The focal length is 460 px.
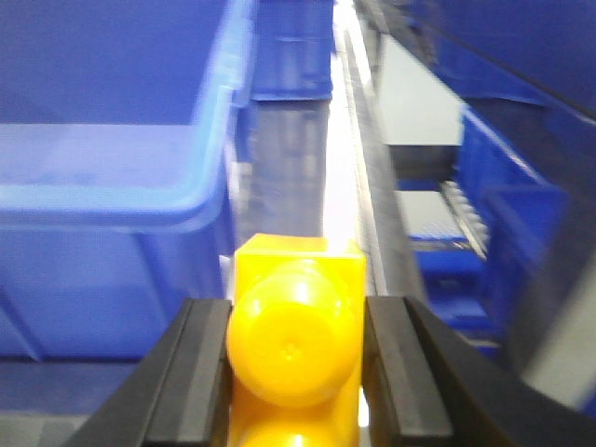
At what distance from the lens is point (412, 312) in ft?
0.344

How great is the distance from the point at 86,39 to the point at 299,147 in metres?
0.260

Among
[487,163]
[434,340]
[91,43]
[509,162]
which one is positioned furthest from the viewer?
[487,163]

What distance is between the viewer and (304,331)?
90 millimetres

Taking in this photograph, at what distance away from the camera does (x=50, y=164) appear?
1.683 feet

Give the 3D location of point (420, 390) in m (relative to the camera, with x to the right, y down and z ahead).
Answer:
(0.022, 0.033, 0.083)

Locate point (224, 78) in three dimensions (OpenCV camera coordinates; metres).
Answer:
(-0.048, -0.087, 0.310)

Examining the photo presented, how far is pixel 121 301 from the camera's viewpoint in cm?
28.5

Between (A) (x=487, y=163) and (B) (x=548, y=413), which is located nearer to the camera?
(B) (x=548, y=413)

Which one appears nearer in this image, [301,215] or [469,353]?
[469,353]

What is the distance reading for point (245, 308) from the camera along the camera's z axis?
0.304 ft

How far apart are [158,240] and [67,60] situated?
0.374 meters

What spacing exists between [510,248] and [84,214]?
483 millimetres

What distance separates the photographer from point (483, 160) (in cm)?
89.6

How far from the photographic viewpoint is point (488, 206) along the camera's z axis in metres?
0.590

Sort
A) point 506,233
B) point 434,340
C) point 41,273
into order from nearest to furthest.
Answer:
1. point 434,340
2. point 41,273
3. point 506,233

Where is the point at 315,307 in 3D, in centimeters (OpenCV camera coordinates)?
(0.4, 2.0, 9.1)

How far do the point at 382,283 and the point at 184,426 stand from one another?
30.9 cm

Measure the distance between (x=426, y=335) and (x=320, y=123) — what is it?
1.684ft

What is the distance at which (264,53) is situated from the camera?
0.587m

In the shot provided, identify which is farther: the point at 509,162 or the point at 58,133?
the point at 509,162

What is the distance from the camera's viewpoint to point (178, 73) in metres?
0.527

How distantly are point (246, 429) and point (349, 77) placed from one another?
595 millimetres
